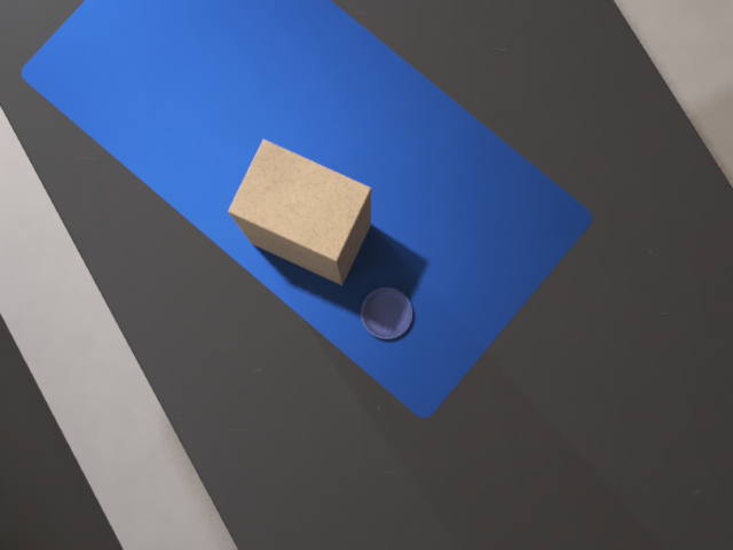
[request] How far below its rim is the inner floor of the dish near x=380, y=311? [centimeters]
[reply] 0.7
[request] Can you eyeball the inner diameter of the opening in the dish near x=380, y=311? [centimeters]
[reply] 4.7
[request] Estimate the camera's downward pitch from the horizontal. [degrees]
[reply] 82
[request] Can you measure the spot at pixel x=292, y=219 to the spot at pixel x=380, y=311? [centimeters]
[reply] 18.9
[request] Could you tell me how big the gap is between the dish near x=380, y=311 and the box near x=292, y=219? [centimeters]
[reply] 2.7
